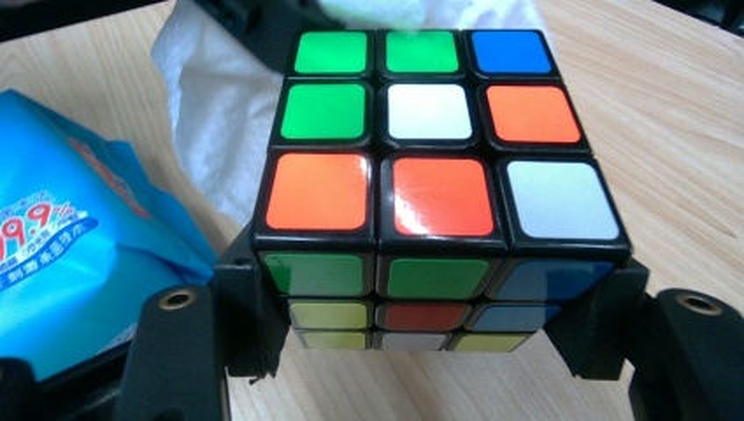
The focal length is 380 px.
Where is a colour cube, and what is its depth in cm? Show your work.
Pixel: (437, 225)
Edges: (260, 191), (608, 191)
Span in pixels = 608 - 260 = 348 px
Real span: about 4.8 cm
Depth = focal length * real span / span in pixels = 380 * 4.8 / 348 = 5.2 cm
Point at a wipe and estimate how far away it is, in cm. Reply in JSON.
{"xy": [102, 241], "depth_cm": 10.8}
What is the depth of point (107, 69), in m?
0.280
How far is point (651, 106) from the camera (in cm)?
24.5
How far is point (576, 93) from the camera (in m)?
0.254
